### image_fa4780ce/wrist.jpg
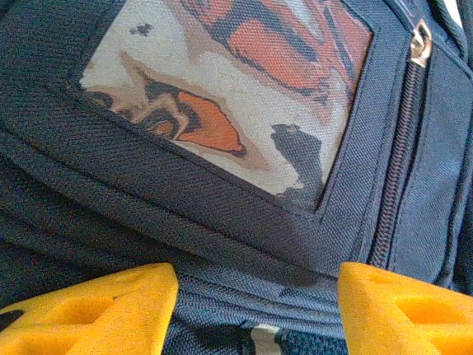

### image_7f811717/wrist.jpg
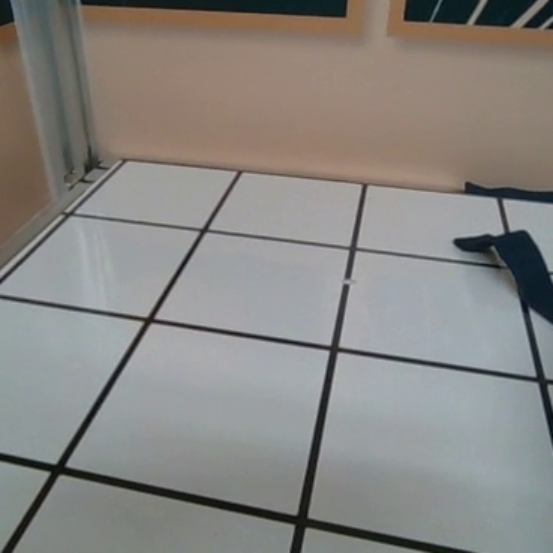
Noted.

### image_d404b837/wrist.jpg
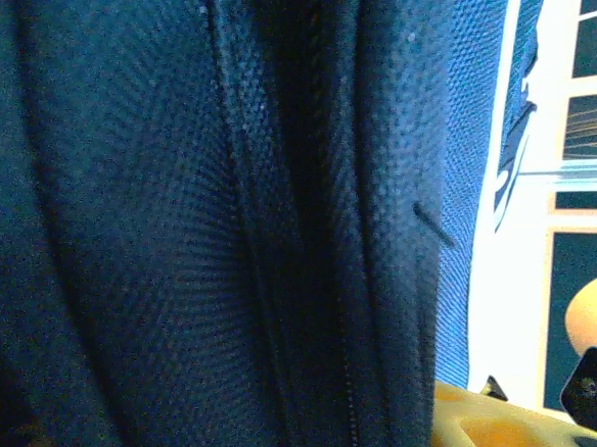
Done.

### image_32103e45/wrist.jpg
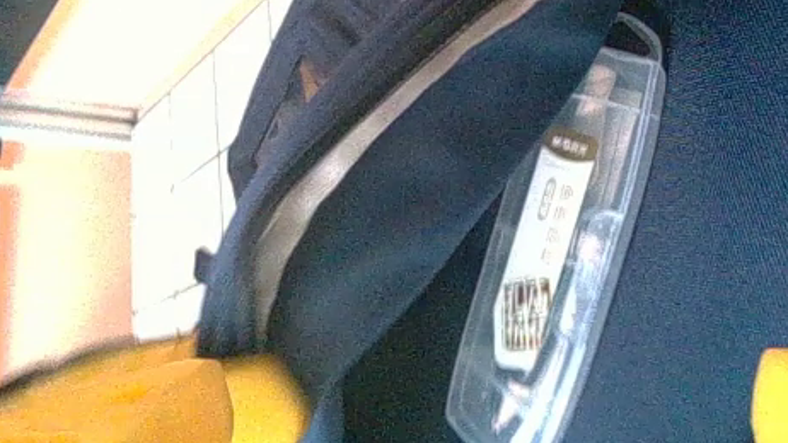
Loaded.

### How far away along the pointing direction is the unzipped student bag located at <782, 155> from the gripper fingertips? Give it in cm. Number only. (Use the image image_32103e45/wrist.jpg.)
7.8

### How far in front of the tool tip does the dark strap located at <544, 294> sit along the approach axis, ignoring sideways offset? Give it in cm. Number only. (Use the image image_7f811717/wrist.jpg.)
22.4

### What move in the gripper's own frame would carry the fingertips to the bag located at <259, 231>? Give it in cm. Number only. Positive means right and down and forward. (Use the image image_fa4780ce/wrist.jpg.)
[0.2, -0.8, 1.1]

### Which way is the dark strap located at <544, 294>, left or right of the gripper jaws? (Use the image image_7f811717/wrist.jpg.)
right

